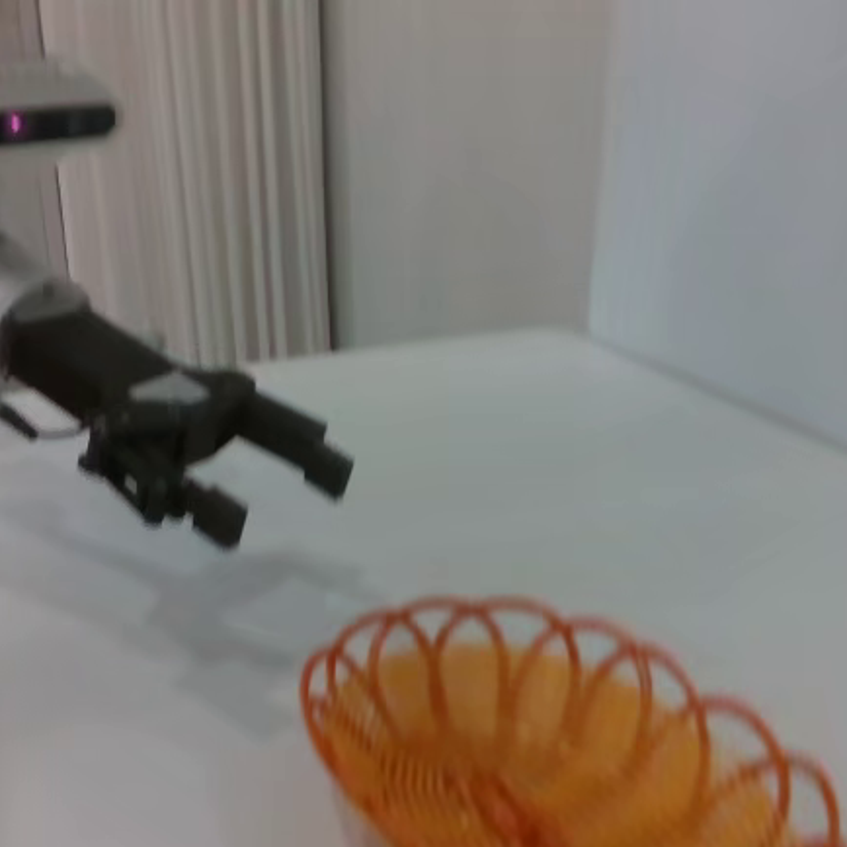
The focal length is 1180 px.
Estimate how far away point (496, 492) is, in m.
0.640
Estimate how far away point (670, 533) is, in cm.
58.3
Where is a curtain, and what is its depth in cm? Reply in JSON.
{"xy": [209, 176], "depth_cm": 159.5}
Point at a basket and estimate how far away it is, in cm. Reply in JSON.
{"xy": [568, 771], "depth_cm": 38.9}
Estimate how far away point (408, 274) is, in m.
1.460
